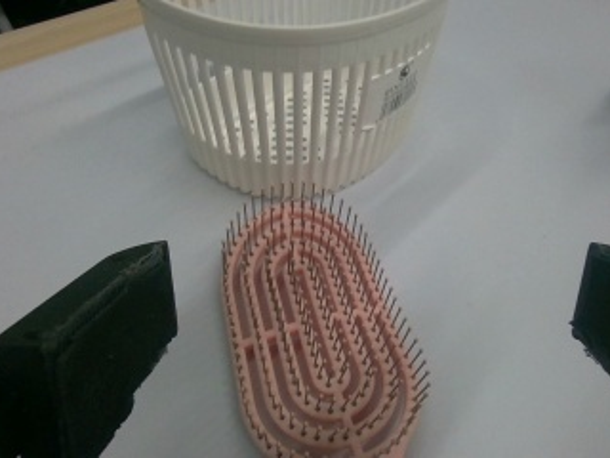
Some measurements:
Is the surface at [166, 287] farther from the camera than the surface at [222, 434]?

no

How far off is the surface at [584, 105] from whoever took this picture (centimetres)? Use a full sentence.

The image puts the surface at [584, 105] at a depth of 30.0 centimetres.

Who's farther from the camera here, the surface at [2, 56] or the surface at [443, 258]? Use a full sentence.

Out of the surface at [2, 56] and the surface at [443, 258], the one further from the camera is the surface at [2, 56].

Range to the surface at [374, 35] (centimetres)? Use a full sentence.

The range from the camera to the surface at [374, 35] is 16.1 centimetres.

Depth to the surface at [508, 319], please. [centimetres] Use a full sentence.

The z-distance from the camera to the surface at [508, 319] is 19.4 centimetres.

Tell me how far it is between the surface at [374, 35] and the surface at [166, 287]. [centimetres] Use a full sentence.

The straight-line distance between the surface at [374, 35] and the surface at [166, 287] is 12.8 centimetres.

